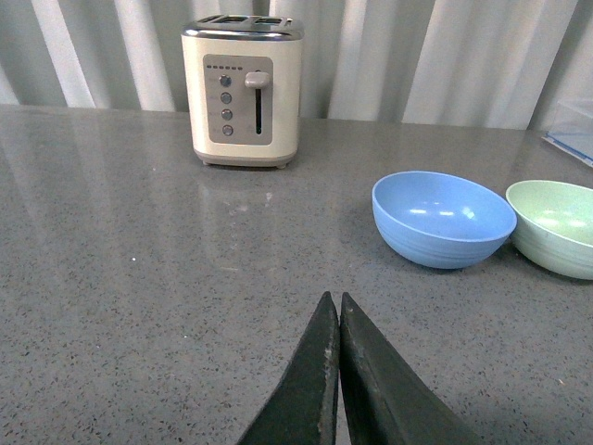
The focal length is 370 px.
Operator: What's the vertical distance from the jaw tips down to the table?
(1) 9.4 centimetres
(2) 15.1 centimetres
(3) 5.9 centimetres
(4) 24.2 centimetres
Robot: 2
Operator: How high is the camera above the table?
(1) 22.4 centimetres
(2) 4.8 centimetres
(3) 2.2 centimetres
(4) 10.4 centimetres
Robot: 1
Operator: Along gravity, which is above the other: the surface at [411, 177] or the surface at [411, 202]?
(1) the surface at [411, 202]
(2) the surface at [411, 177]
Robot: 2
